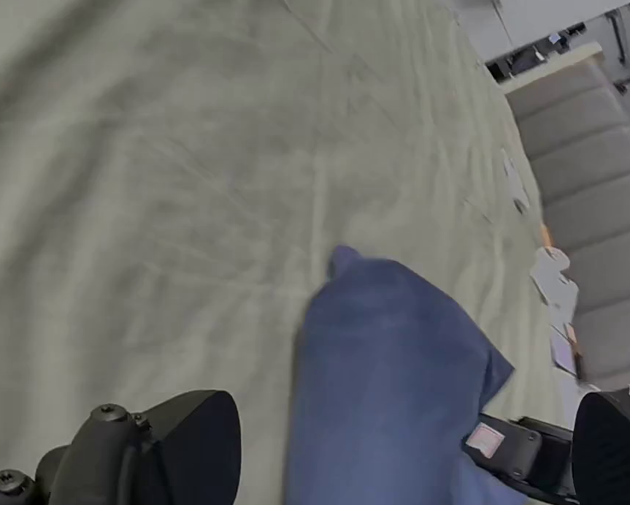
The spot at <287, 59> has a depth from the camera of 262 mm.
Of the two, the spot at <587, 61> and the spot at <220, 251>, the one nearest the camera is the spot at <220, 251>.
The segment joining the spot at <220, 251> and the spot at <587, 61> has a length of 1334 mm.
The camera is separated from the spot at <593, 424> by 84 mm.
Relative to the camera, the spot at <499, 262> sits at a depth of 522 mm.
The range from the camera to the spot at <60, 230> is 123 mm.
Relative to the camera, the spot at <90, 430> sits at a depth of 74 mm.
